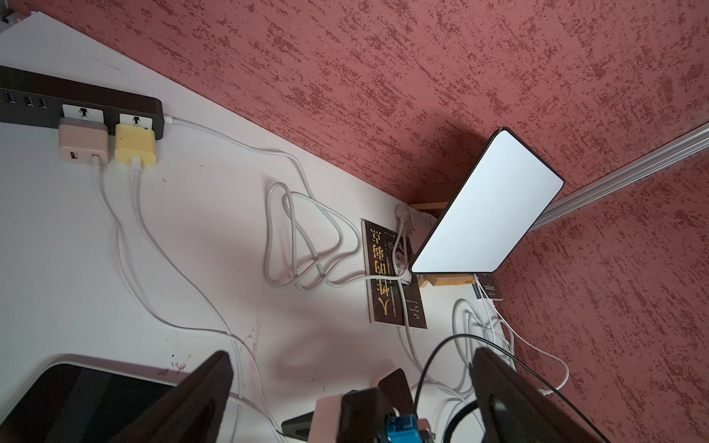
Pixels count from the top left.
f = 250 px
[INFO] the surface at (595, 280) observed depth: 64.9 centimetres
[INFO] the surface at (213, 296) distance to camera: 33.0 centimetres
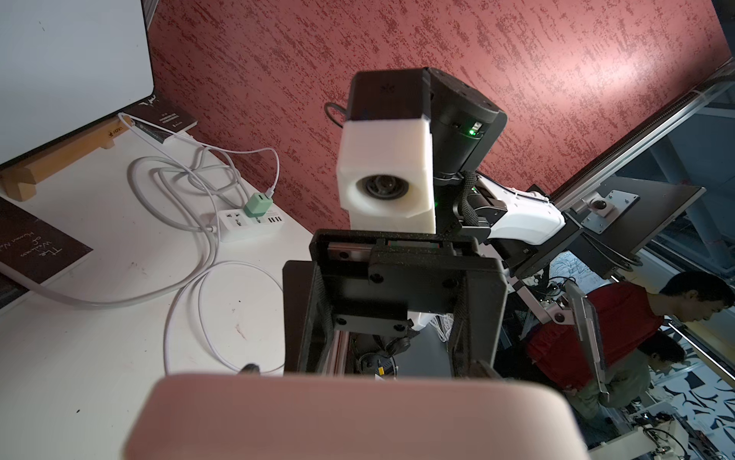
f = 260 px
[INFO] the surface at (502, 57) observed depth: 58.2 centimetres
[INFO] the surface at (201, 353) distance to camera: 34.5 centimetres
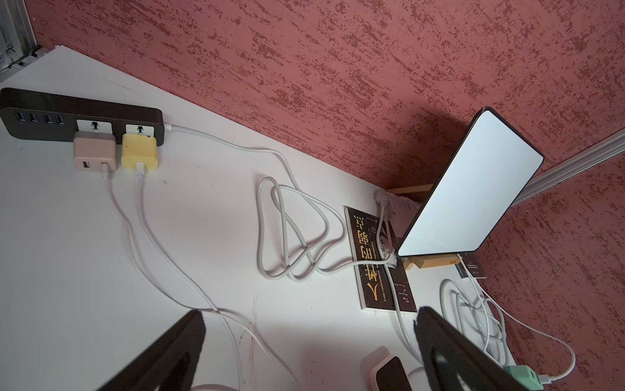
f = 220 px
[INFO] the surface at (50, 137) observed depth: 28.9 centimetres
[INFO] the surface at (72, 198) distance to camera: 27.4 centimetres
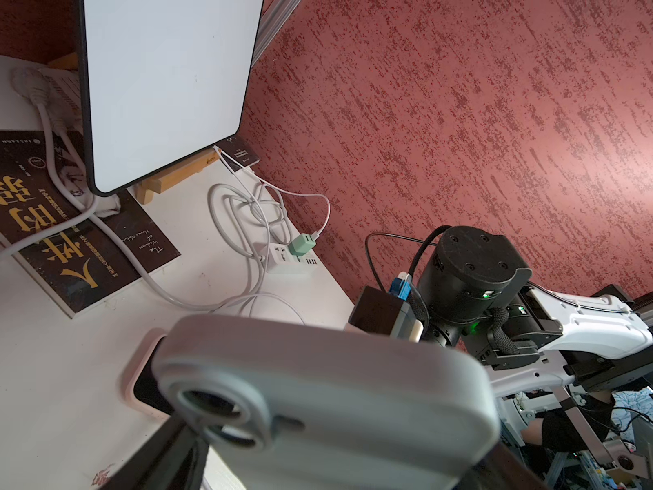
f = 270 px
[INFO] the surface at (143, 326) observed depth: 31.8 centimetres
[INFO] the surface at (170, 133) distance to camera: 38.4 centimetres
